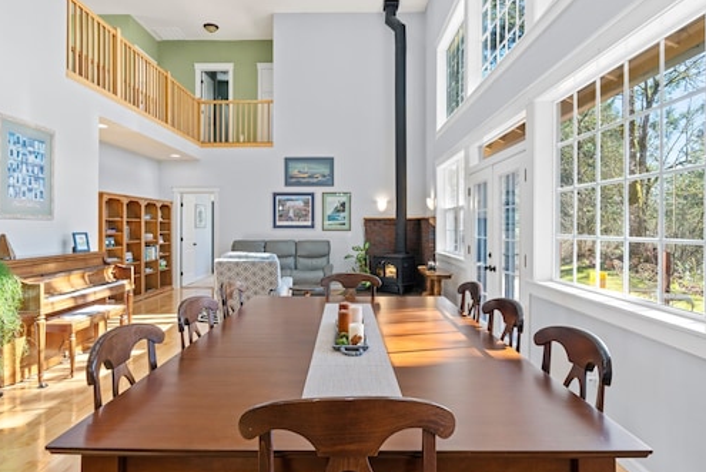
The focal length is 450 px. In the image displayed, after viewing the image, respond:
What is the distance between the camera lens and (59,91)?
4469mm

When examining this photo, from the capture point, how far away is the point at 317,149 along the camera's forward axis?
27.2ft

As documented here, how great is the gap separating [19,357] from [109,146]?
423 cm

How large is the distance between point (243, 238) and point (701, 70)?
7469 mm

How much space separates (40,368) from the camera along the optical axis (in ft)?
11.5

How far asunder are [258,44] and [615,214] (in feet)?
27.8

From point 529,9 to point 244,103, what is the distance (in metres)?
6.24

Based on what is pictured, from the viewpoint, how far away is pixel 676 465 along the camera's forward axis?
6.43ft

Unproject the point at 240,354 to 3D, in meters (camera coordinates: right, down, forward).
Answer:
(-0.44, 0.46, 1.76)

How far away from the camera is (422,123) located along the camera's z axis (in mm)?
8158

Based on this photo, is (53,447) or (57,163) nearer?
(53,447)

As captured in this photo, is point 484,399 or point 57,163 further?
point 57,163

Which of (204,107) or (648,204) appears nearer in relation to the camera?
(648,204)

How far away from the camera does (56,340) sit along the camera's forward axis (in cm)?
395

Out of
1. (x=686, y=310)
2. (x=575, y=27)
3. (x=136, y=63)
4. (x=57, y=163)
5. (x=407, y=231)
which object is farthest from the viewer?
(x=407, y=231)

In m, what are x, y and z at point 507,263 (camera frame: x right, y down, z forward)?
(1.42, 0.25, 4.17)

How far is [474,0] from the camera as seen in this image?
501 cm

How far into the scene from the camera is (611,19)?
2267 mm

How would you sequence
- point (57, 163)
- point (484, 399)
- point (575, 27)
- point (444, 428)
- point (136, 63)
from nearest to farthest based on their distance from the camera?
point (444, 428) → point (484, 399) → point (575, 27) → point (57, 163) → point (136, 63)

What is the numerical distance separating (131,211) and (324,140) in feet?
11.8

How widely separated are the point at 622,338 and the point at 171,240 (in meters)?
7.96

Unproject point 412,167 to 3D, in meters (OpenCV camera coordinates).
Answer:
(1.08, -1.25, 8.15)

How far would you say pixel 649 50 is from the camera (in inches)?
88.6
